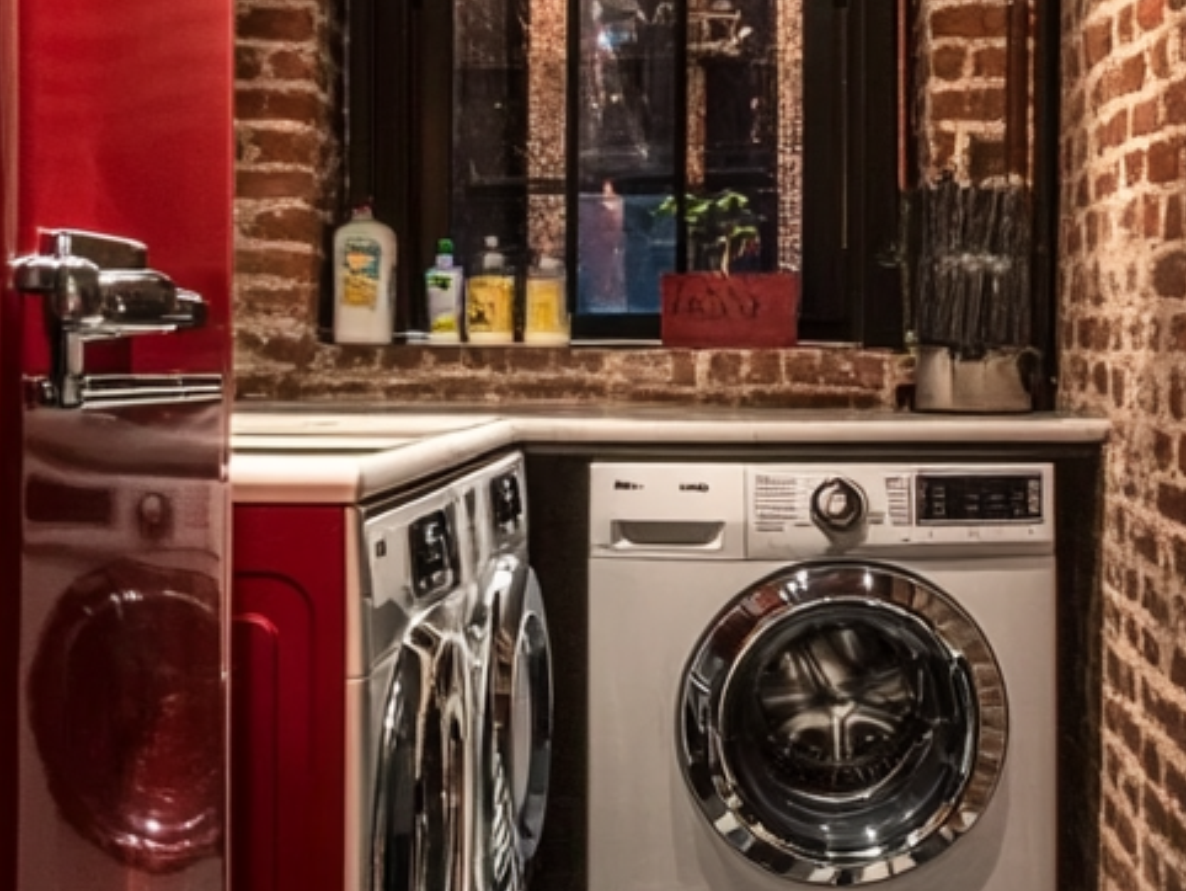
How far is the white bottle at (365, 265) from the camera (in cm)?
335.2
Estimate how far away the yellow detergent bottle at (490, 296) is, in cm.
348.2
